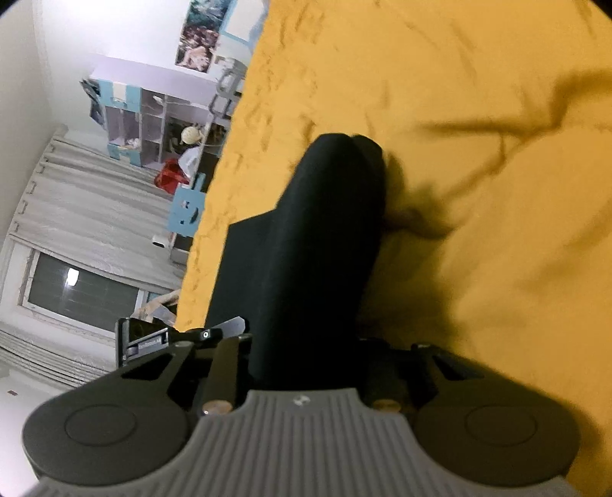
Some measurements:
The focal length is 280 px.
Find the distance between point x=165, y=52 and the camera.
1.65 m.
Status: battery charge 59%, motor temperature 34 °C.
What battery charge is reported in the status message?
The reported battery charge is 59%.
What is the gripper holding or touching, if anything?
A piece of black fabric
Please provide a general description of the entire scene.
The photograph, which appears tilted, shows a gripper at a piece of black fabric over a rumpled yellow-orange cloth surface. In the background are white walls, a window with pale curtains, and shelving with light blue parts that holds assorted items.
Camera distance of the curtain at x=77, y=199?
2.29 m.
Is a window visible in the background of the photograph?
Yes, a window is visible in the background.
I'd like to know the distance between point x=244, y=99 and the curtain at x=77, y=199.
2.47 m.
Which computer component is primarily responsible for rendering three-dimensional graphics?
The graphics processing unit (GPU)
